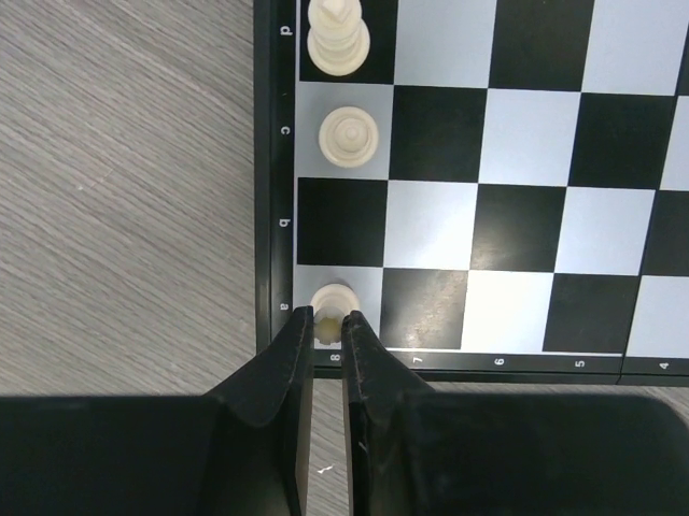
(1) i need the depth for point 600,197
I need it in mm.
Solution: 166 millimetres
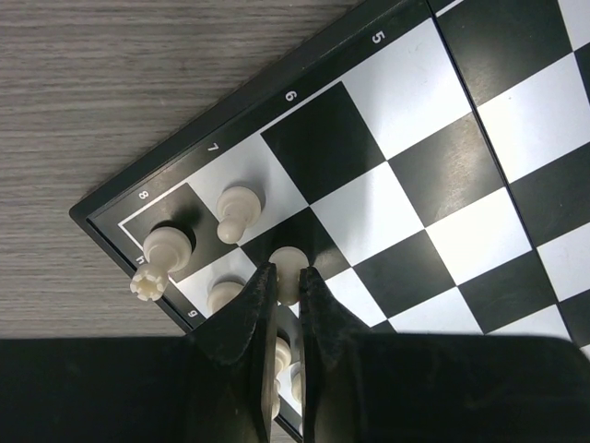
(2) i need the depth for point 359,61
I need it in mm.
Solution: 124 millimetres
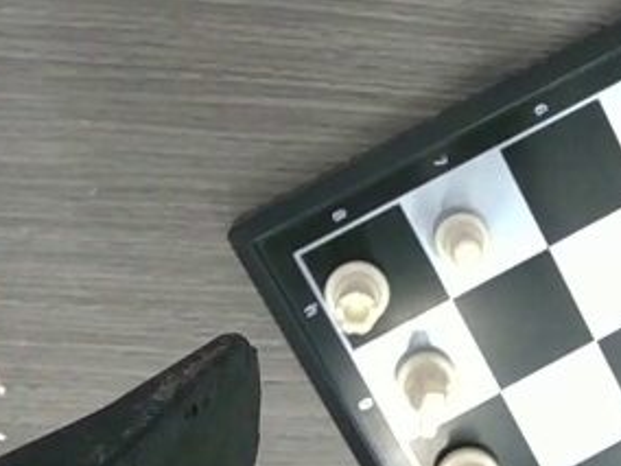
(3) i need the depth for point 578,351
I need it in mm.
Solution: 268 millimetres
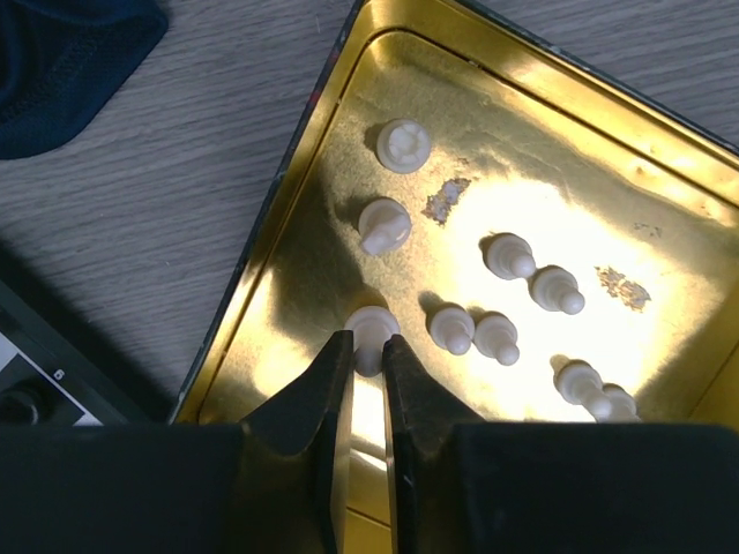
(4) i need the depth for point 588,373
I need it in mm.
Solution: 181 millimetres
